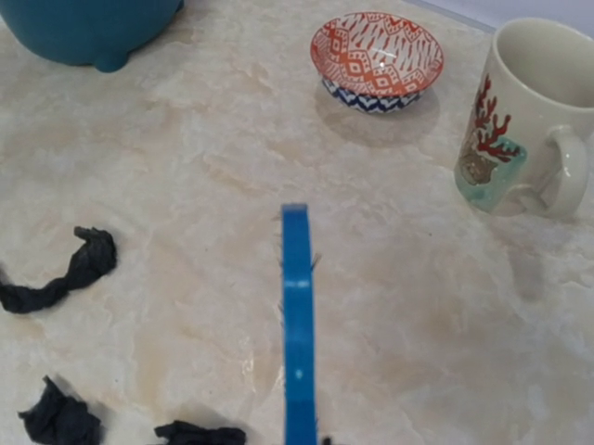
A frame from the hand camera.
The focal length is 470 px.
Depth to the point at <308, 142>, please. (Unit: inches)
About 16.4in from the camera.

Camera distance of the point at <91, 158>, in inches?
Its depth is about 16.3in.

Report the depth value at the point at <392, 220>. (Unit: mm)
I'd estimate 375mm.

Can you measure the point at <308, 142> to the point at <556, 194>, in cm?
approx 22.0cm

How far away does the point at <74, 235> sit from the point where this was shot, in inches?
Roughly 13.6in.

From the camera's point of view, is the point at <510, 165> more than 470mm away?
No.

